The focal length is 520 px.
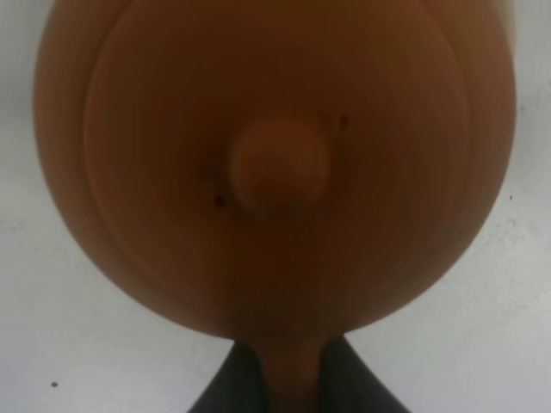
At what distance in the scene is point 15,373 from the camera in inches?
7.54

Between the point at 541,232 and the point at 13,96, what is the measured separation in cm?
14.7

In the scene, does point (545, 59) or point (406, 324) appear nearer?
point (545, 59)

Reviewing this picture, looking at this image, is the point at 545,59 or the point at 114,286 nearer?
the point at 545,59

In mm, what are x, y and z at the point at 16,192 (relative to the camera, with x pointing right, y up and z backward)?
(-76, 4, -155)

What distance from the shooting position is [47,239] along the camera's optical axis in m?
0.163

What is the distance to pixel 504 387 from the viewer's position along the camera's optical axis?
0.173 metres

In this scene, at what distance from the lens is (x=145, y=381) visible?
18.8cm

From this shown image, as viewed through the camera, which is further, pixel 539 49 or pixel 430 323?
pixel 430 323

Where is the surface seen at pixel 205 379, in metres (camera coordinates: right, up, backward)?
(-0.024, -0.061, -0.184)

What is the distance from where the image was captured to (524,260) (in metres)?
0.149

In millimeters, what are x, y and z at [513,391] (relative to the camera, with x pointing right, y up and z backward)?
(79, -61, -174)

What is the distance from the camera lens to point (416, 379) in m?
0.176

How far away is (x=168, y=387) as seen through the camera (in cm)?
18.8

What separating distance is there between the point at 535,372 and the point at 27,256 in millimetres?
165

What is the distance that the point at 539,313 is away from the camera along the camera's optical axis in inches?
6.23

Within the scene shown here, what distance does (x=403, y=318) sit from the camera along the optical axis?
6.44 inches

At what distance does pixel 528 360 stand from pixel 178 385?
0.383ft

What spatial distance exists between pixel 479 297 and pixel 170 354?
10.2 centimetres

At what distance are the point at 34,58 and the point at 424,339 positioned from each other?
0.139 metres
